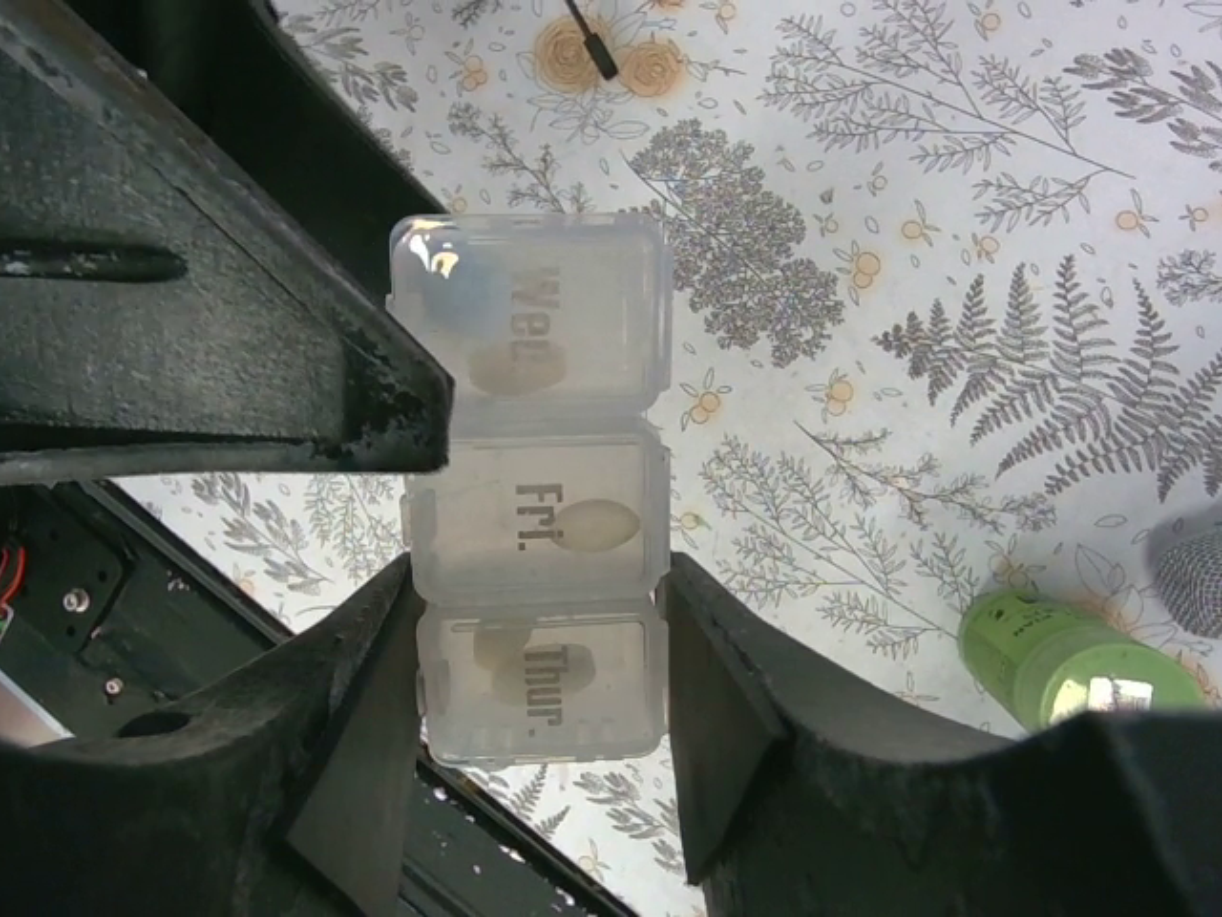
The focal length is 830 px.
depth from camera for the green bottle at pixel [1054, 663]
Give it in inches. 10.9in
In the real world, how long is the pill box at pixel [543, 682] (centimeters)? 3.7cm
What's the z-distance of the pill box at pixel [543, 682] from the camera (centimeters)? 12.4cm
